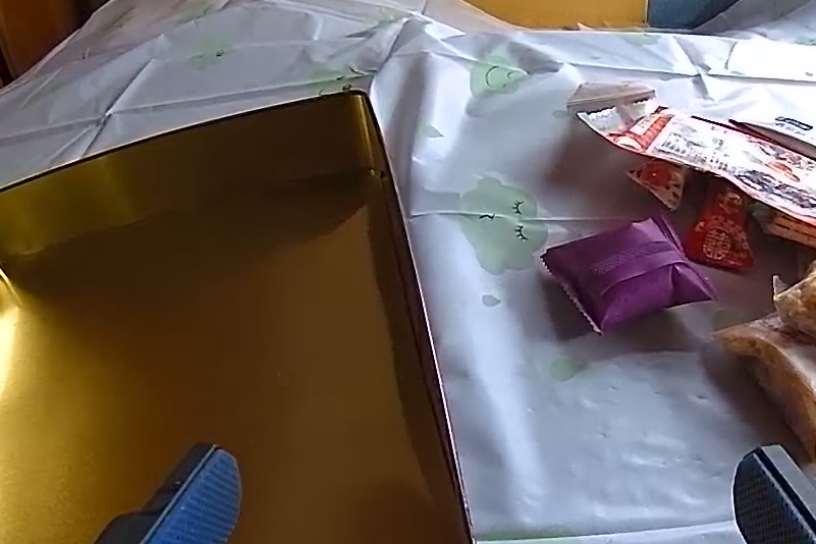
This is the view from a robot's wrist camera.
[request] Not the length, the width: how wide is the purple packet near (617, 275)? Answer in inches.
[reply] About 2.1 inches across.
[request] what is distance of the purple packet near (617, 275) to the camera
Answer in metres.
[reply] 0.256 metres, roughly.
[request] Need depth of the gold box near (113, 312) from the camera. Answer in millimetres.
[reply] Its depth is about 277 millimetres.
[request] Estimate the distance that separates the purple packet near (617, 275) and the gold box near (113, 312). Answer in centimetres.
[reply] ~24.5 centimetres
